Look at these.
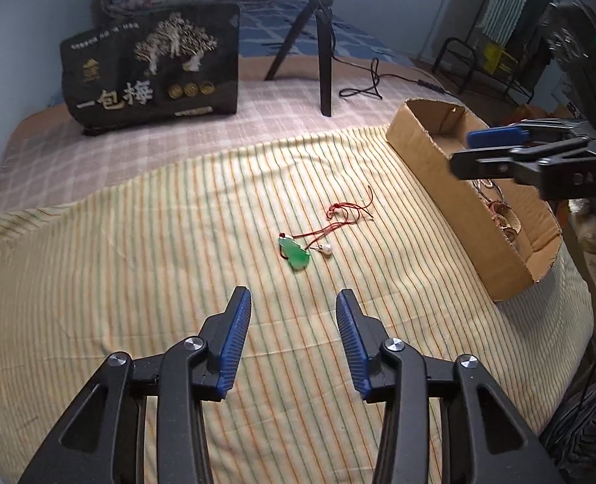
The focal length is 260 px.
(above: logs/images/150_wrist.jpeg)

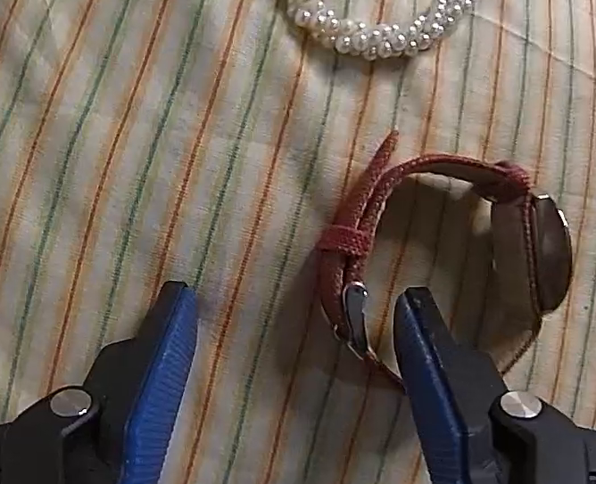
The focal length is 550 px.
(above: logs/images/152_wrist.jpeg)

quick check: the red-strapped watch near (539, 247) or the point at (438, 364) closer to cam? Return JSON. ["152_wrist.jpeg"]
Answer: {"result": "point at (438, 364)"}
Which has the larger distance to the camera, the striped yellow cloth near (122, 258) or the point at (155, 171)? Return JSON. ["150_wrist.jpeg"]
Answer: {"result": "point at (155, 171)"}
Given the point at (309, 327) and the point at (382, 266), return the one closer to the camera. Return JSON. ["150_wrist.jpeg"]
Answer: {"result": "point at (309, 327)"}
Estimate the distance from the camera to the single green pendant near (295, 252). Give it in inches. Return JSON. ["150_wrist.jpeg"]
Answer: {"result_in": 8.5}
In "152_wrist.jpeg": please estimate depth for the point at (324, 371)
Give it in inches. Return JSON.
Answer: {"result_in": 5.1}
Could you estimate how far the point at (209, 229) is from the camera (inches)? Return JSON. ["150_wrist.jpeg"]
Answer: {"result_in": 8.5}
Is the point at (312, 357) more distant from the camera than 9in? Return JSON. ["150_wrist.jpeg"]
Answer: {"result": false}
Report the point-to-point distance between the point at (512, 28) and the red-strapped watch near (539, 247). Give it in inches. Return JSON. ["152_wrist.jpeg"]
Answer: {"result_in": 2.7}
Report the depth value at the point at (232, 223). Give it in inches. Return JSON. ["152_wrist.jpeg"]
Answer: {"result_in": 5.0}
